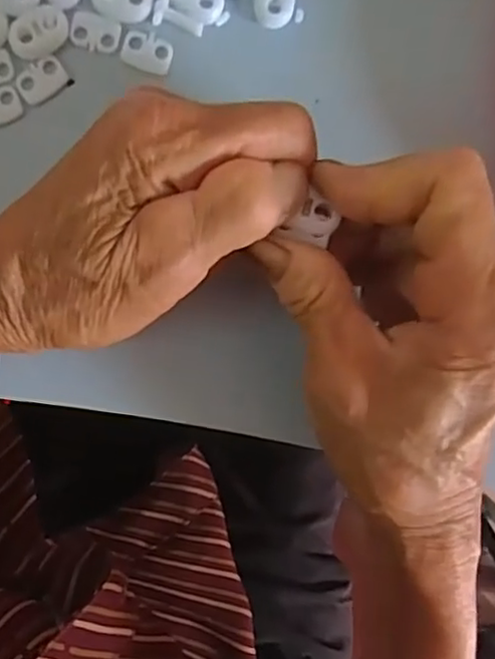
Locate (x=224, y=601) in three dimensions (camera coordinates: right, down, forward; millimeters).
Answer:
(-13, 155, 361)

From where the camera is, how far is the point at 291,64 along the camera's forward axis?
26.2 centimetres

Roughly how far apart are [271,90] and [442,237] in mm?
106

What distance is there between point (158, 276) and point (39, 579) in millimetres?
212

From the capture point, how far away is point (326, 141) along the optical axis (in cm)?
26.2

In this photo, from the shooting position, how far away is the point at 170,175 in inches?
7.33

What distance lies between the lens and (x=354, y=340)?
0.204 meters

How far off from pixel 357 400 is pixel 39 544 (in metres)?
0.224

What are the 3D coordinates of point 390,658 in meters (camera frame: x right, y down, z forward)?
(0.054, 0.126, 0.246)

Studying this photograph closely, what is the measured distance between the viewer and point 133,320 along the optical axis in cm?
19.4

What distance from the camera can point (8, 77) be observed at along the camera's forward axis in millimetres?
245

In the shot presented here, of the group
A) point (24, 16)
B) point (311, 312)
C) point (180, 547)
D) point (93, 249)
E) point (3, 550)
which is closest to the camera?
point (93, 249)

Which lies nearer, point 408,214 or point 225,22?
point 408,214

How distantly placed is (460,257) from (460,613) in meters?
0.123

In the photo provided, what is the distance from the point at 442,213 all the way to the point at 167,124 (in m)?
0.077

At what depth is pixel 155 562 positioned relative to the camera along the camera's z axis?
353 mm

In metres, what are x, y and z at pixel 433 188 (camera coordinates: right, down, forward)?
(0.049, -0.037, 0.188)

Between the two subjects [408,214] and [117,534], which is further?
[117,534]

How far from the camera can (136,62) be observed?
25.2cm

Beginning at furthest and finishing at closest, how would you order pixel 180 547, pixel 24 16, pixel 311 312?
pixel 180 547
pixel 24 16
pixel 311 312

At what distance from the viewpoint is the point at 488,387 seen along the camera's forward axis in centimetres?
19.5

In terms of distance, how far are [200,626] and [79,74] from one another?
11.13 inches

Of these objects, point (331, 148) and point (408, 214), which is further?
point (331, 148)
